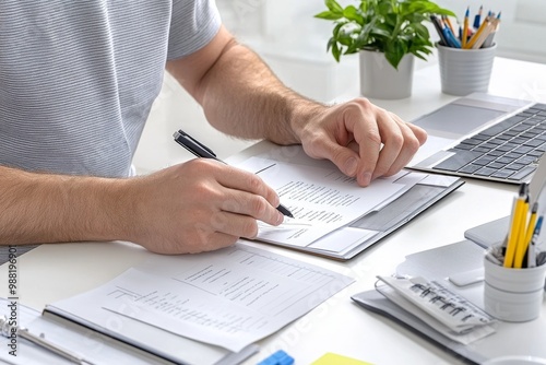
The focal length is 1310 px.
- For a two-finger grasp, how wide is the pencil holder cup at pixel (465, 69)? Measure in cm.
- Maybe 6.9 cm.
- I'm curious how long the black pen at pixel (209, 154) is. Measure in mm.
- Roughly 148 mm.
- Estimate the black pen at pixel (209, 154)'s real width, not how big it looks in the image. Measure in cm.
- 0.9 cm wide.
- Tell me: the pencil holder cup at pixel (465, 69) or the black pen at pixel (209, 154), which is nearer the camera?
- That's the black pen.
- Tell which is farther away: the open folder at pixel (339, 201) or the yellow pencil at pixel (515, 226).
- The open folder is further away.
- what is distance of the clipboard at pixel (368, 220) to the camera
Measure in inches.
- 52.4 in, roughly.
